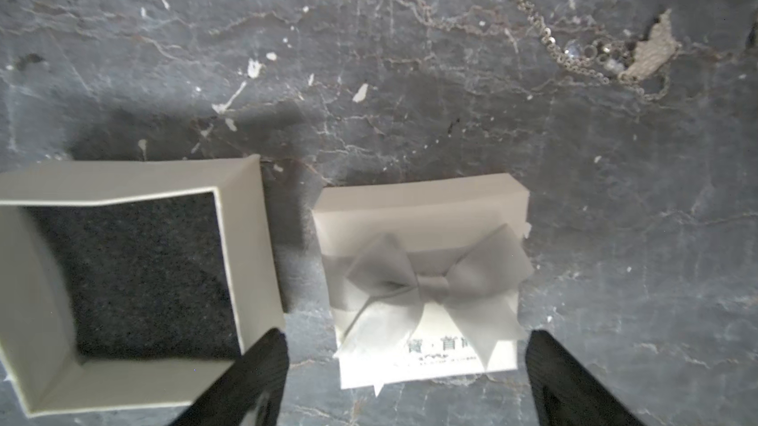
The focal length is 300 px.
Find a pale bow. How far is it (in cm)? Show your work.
Position in the image: (471, 291)
Edge pixels: (354, 285), (506, 296)
Size in pixels = sqrt((506 - 354)^2 + (296 - 285)^2) = 152 px
Physical size ≈ 5.5 cm
Distance = focal length * physical size / size in pixels = 300 * 5.5 / 152 = 10.9 cm
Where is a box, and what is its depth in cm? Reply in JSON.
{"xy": [60, 382], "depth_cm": 11.4}
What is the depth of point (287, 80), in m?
0.10
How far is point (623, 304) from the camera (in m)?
0.14
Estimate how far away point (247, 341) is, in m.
0.10
